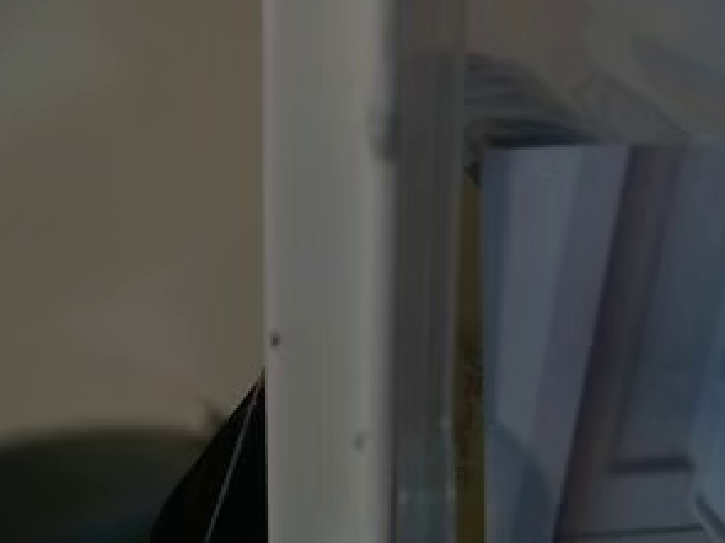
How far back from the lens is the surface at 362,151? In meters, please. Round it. 0.07 meters.
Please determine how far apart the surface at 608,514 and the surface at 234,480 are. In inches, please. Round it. My estimate is 1 inch.
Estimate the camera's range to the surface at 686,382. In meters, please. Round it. 0.07 meters or so.
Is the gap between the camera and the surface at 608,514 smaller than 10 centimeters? Yes.
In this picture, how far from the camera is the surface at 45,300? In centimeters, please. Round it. I'd estimate 90 centimeters.
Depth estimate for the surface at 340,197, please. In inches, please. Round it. Estimated at 3 inches.
